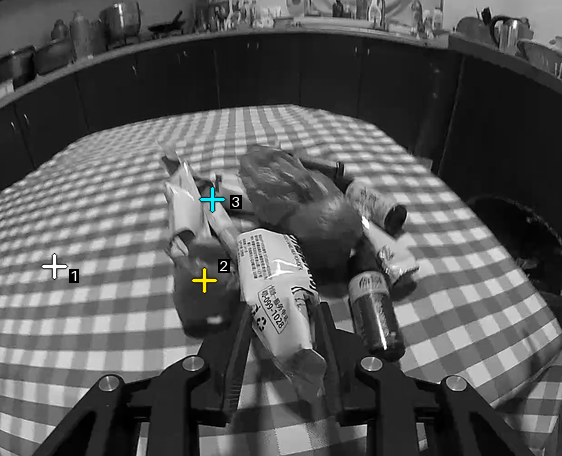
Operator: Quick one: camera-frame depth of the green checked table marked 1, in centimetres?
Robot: 19.6 centimeters from the camera.
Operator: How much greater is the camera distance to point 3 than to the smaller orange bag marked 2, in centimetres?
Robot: About 8.6 centimeters.
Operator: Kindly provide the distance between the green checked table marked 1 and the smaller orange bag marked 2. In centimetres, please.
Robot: Estimated: 17.5 centimeters.
